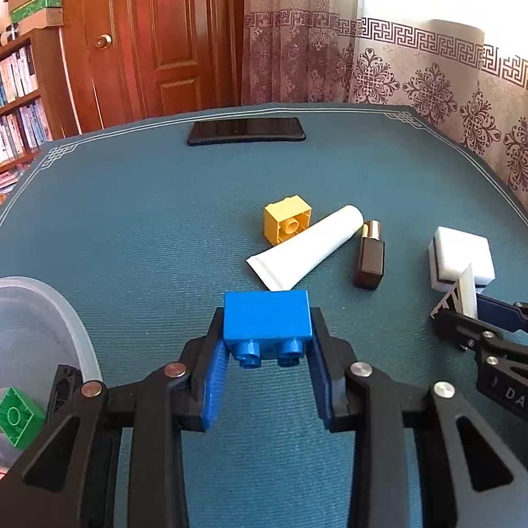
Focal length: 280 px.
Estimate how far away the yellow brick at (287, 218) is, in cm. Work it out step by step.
Actual span ≈ 4.1 cm
Edge pixels: (263, 228), (311, 209)
Apparent span = √((311 - 263)² + (228 - 209)²) = 52 px
Depth = focal length · actual span / apparent span = 280 · 4.1 / 52 = 22.1 cm
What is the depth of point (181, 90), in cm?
106.6
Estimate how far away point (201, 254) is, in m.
0.226
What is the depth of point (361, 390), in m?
0.068
